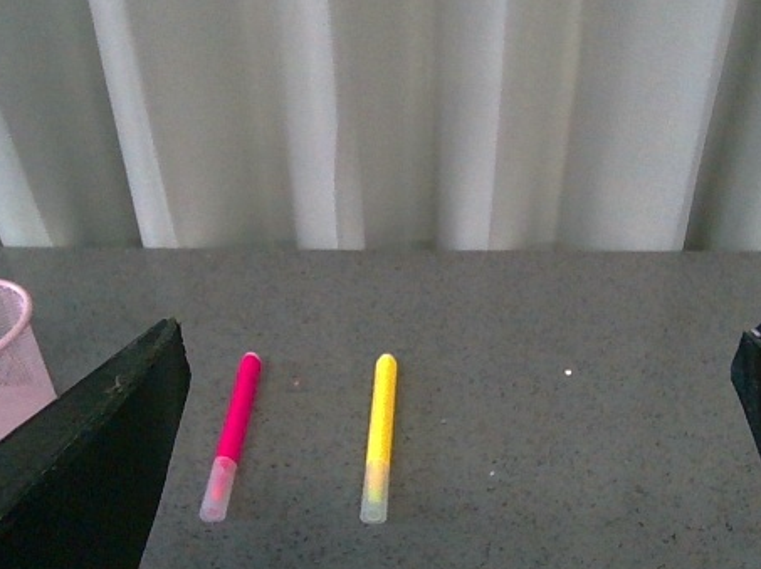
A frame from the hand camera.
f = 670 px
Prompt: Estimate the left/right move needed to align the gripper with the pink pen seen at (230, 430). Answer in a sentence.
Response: For the fingers to line up with the pink pen seen at (230, 430), the hand should shift 12 centimetres to the left.

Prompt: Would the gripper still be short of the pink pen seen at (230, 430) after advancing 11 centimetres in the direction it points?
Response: Yes.

